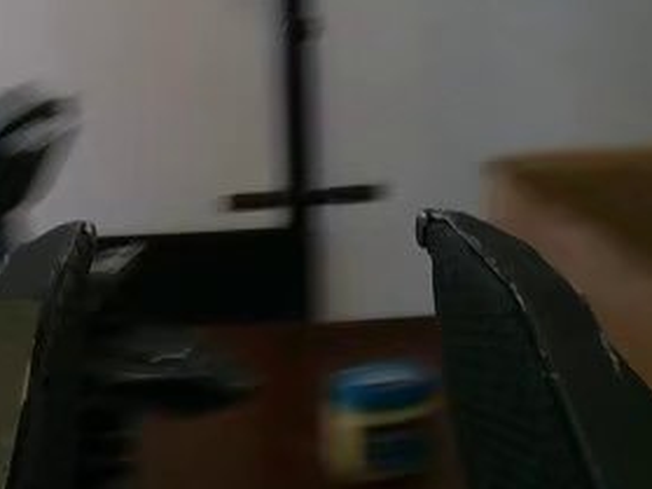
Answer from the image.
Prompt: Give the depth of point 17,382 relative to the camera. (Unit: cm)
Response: Approximately 7.7 centimeters.

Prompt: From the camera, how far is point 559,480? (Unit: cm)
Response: It's 8.0 centimeters away.

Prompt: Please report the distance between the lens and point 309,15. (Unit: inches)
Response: Close to 33.7 inches.

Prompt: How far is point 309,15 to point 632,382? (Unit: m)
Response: The distance is about 0.806 meters.

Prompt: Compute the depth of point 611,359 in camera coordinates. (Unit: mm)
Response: I'd estimate 84 millimeters.

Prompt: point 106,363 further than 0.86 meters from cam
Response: no

